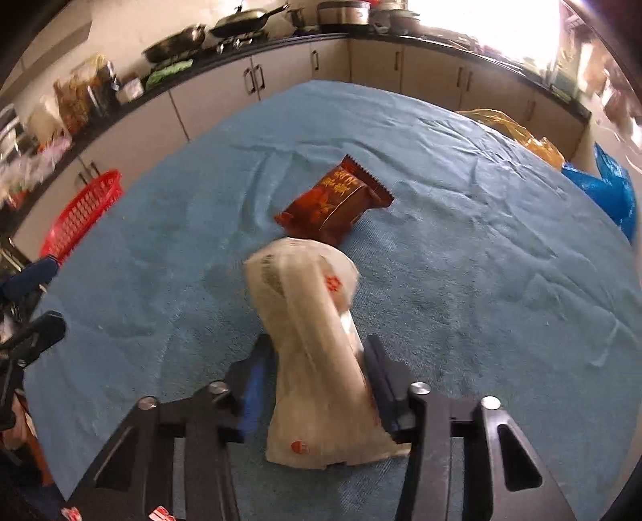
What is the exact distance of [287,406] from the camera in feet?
0.312

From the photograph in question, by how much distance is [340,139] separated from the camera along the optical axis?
0.779 feet

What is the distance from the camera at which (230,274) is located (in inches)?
6.24

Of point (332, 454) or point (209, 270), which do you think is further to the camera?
point (209, 270)

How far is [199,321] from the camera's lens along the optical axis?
143mm

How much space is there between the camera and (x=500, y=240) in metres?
0.157

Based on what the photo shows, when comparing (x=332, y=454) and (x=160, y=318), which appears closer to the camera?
(x=332, y=454)

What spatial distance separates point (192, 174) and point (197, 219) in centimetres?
8.2

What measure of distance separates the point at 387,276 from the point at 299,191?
10.2cm

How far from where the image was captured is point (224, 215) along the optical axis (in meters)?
0.188

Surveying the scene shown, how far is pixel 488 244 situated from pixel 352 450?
169 mm

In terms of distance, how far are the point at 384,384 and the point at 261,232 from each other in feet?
0.443

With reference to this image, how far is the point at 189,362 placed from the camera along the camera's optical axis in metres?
0.129

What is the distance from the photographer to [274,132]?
257 millimetres

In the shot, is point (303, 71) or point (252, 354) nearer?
point (252, 354)

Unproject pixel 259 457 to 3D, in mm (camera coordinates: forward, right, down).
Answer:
(101, -30, 95)

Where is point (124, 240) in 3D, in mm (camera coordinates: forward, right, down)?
(189, -192, -36)

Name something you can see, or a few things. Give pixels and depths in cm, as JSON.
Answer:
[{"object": "white snack packet", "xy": [309, 321], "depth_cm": 10.1}]
